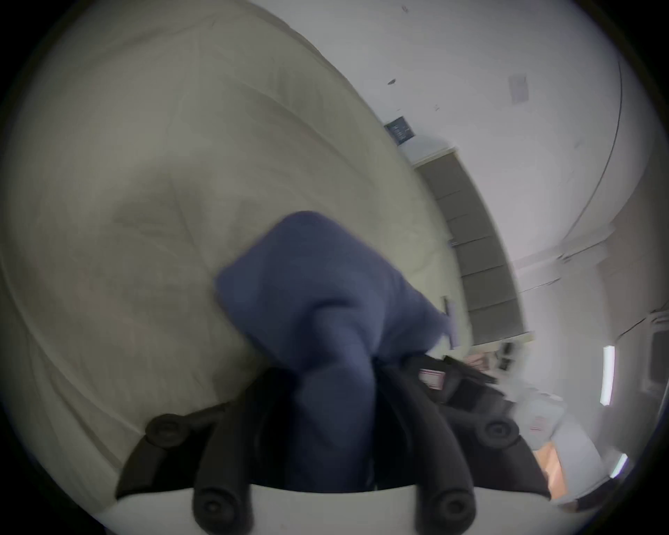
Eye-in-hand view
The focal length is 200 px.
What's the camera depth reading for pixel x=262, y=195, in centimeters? ~11.0cm
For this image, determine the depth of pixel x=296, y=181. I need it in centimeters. ~14.0cm
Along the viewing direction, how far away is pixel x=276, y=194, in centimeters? ~12.0cm
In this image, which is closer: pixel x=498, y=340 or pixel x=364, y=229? Pixel x=364, y=229
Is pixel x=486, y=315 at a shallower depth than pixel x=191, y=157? Nope
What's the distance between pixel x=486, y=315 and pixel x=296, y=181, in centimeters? ~92.5cm
